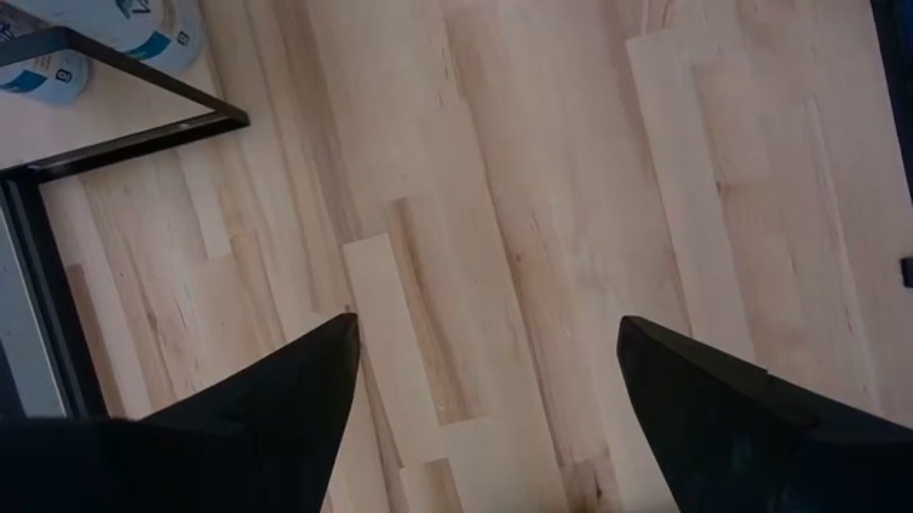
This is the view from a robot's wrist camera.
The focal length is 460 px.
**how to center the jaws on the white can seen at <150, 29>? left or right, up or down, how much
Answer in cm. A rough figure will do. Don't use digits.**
left twenty-two centimetres; up ten centimetres

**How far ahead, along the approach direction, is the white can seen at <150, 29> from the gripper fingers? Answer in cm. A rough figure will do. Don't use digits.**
twenty-four centimetres

